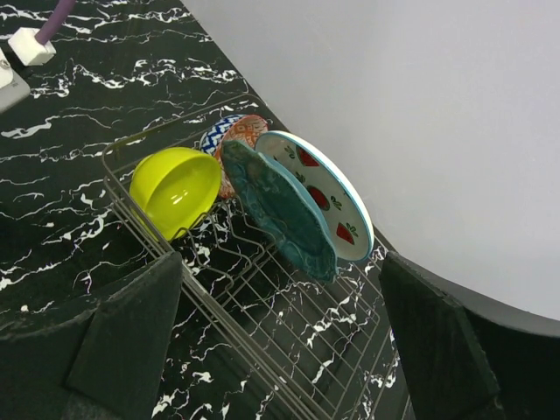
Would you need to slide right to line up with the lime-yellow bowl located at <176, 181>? no
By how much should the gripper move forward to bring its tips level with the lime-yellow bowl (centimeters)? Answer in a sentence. To be level with the lime-yellow bowl, the gripper must still advance 20.3cm.
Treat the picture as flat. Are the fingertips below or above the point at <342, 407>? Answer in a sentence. In the picture, the fingertips are above the point at <342, 407>.
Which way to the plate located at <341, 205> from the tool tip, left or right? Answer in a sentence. To reach the plate located at <341, 205>, the hand has to go right.
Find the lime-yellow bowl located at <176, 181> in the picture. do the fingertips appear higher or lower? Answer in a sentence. In the picture, the fingertips appear lower than the lime-yellow bowl located at <176, 181>.
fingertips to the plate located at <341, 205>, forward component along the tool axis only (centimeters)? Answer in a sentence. Measured along the approach axis, the fingertips are short of the plate located at <341, 205> by 19.1cm.
